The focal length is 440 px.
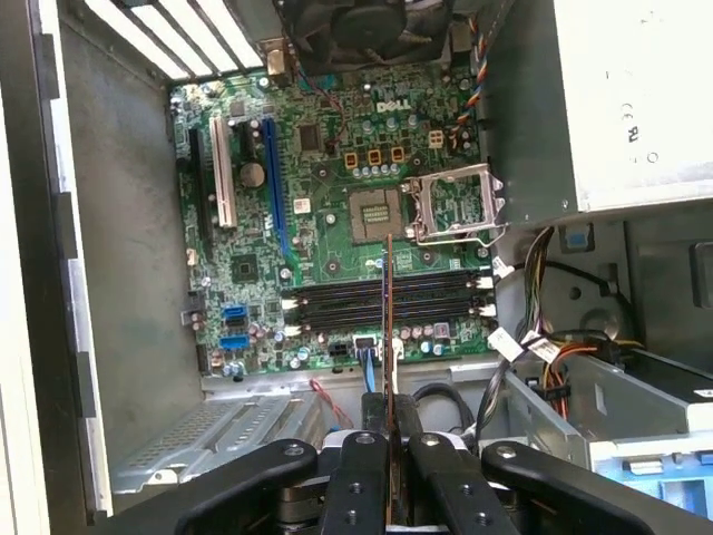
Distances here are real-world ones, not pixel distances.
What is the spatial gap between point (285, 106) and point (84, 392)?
250 millimetres

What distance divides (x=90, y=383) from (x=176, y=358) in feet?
0.40

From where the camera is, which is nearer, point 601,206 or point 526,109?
point 601,206

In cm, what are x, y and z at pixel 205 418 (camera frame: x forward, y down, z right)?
(32.1, 10.7, -11.1)

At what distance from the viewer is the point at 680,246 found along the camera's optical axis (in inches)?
11.25

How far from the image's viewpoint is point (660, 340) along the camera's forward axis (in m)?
0.31

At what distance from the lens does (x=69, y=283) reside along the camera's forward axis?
20.9 cm

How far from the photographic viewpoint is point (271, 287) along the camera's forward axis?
0.36 meters

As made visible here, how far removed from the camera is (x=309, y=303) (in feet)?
1.14

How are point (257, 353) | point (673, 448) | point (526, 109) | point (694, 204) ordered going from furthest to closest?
point (257, 353) > point (526, 109) > point (694, 204) > point (673, 448)

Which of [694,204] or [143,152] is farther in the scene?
[143,152]

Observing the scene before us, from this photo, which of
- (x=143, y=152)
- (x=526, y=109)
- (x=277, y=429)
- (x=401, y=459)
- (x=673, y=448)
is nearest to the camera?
(x=401, y=459)

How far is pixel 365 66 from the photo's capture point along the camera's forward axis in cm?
29.8

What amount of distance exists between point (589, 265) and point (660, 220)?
59 mm

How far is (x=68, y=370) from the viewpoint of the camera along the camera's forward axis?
0.21 meters

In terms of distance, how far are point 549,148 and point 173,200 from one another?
11.00 inches

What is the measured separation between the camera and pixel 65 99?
0.21 m

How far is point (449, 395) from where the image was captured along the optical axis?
359mm

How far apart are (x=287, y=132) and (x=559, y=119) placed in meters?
0.21

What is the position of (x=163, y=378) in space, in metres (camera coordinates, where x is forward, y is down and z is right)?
(0.312, 0.076, -0.138)

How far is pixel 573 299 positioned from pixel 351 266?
17.9 centimetres

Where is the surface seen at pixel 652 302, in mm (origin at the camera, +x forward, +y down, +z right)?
(320, 22, 217)

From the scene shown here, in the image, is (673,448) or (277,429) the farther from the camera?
(277,429)
